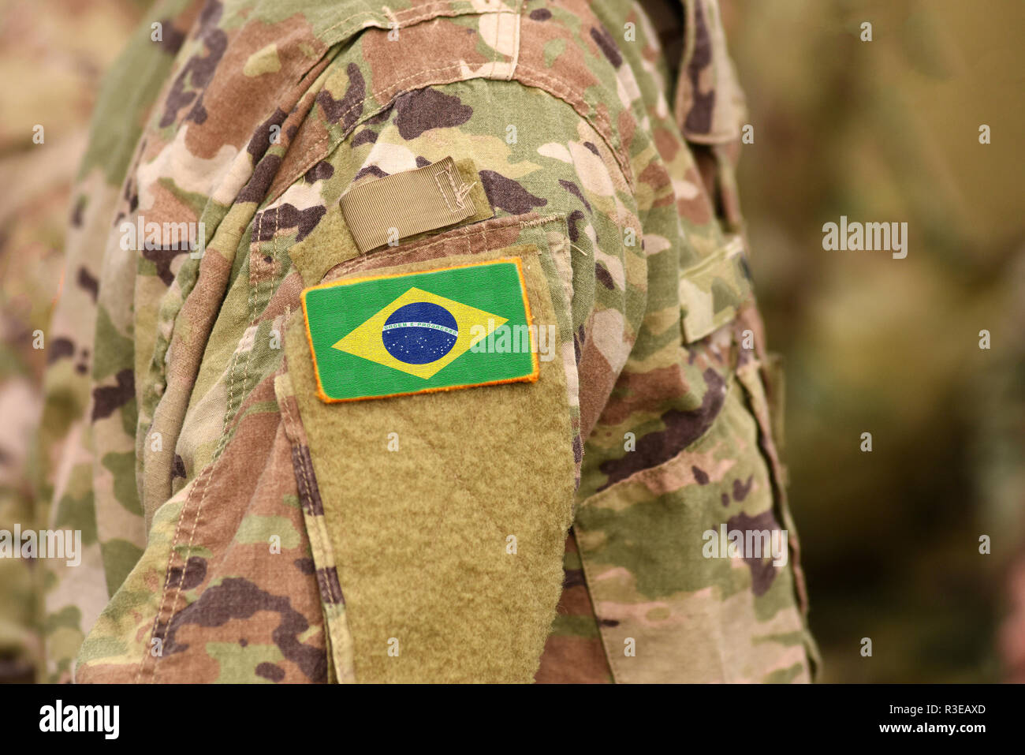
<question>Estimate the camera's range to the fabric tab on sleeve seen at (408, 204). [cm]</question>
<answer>45.0 centimeters</answer>
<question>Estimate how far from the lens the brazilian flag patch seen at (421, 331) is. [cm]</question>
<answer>44.3 centimeters</answer>
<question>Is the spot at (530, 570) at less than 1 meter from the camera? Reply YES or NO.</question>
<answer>YES</answer>
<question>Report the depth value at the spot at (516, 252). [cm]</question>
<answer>45.4 centimeters</answer>
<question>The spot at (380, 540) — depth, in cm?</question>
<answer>43.2 centimeters</answer>
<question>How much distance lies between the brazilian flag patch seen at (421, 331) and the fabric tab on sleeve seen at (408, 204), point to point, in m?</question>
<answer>0.048 meters</answer>
